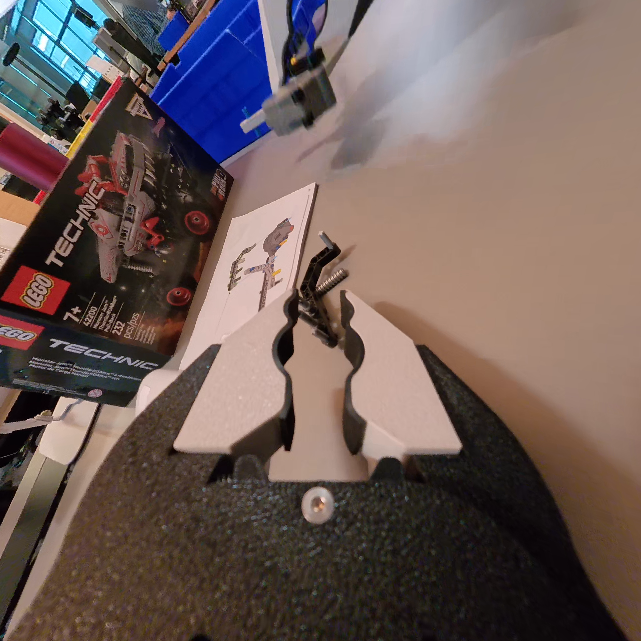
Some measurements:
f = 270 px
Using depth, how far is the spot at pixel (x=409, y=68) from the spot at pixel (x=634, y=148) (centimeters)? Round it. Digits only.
20
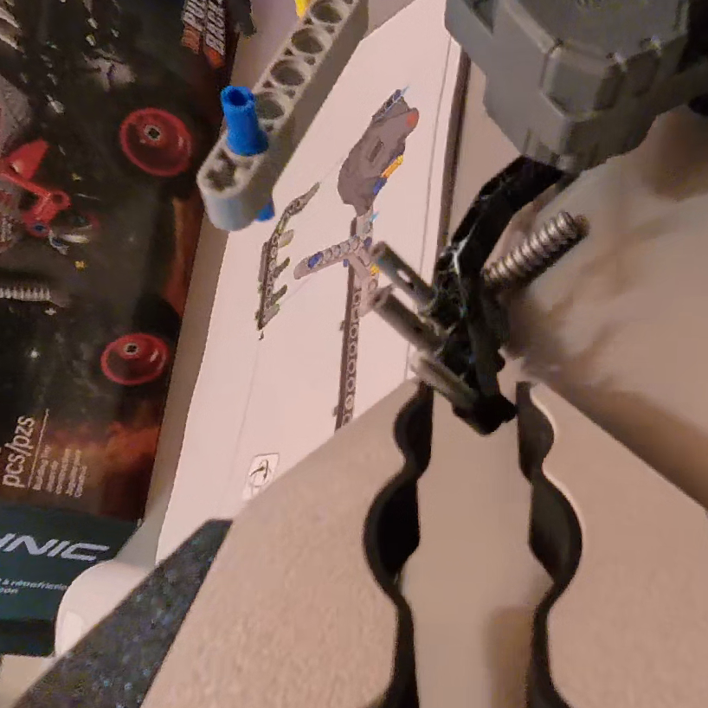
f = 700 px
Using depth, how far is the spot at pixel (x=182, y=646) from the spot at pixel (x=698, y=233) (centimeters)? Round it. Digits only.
12
